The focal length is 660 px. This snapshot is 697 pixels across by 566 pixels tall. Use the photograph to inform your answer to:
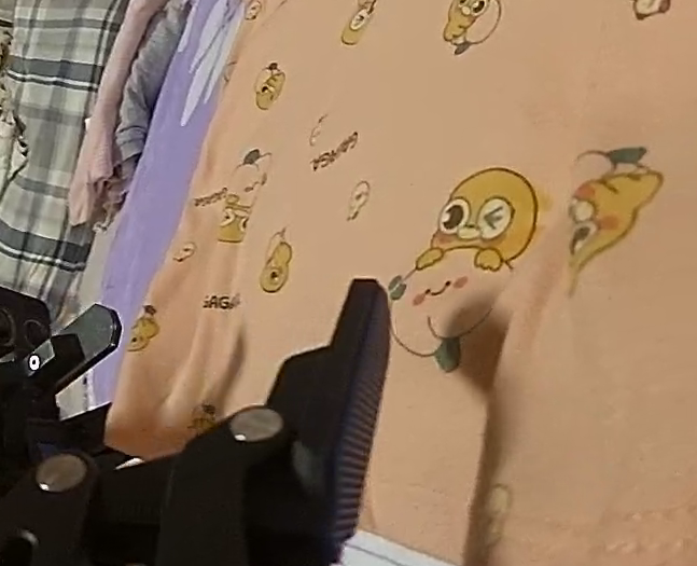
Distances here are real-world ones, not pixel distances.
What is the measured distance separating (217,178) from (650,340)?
30.5 cm

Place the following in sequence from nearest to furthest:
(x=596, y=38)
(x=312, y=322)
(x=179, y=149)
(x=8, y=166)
(x=596, y=38) → (x=312, y=322) → (x=179, y=149) → (x=8, y=166)

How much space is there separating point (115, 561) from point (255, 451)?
2.7 centimetres

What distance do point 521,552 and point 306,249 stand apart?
6.14 inches

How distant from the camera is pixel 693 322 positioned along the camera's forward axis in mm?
71

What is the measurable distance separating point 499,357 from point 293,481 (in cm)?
5.5

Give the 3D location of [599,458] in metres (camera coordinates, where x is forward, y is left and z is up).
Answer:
(0.077, -0.030, -0.023)

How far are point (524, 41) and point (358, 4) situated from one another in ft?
0.411

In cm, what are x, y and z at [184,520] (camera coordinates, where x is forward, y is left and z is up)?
(7.7, 2.1, -3.0)

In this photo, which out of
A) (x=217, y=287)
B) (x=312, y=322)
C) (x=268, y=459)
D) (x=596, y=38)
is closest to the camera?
(x=268, y=459)

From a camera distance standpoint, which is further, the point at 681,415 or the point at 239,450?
the point at 239,450

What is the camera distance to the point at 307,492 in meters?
0.086

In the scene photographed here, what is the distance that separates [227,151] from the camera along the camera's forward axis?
0.349 m

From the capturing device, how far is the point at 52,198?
977 millimetres

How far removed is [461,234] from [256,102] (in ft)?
0.674

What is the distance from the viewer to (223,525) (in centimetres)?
7.6

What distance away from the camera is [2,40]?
111.9cm

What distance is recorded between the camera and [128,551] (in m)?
0.085

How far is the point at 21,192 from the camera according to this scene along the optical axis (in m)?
0.988

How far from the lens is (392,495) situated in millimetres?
149

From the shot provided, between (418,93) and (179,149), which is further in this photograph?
(179,149)

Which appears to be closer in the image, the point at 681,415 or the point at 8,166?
the point at 681,415

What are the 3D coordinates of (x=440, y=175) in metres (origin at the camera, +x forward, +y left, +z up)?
(0.163, -0.023, 0.027)
